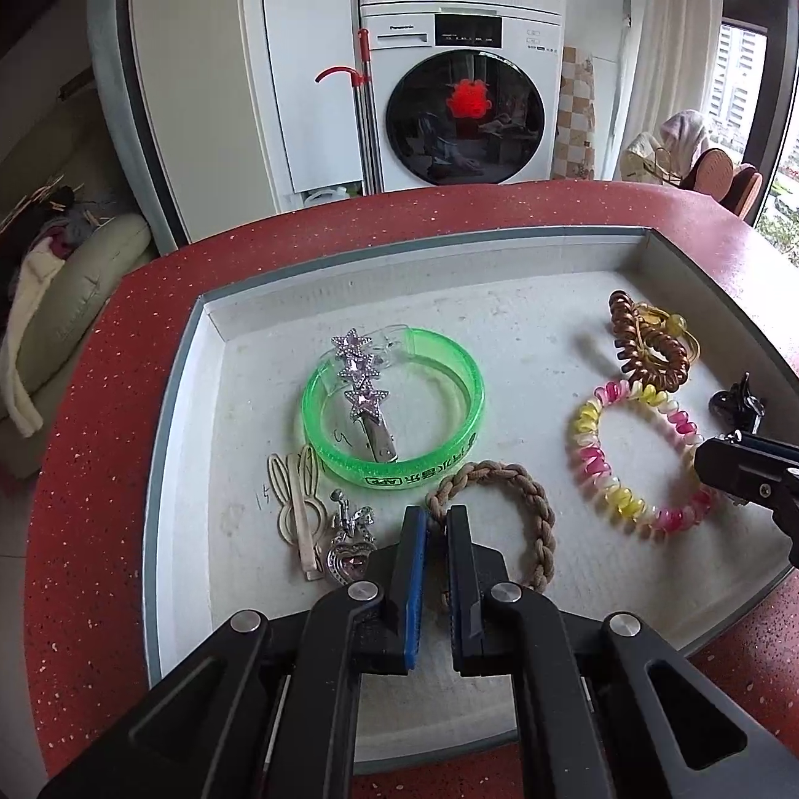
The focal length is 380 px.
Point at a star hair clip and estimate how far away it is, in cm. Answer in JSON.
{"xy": [358, 373], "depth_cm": 14.6}
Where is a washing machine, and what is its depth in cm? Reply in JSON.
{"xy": [477, 126], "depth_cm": 89.2}
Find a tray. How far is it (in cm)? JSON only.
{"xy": [521, 298], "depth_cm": 20.5}
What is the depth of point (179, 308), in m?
0.23
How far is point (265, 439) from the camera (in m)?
0.15
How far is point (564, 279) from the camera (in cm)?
21.8
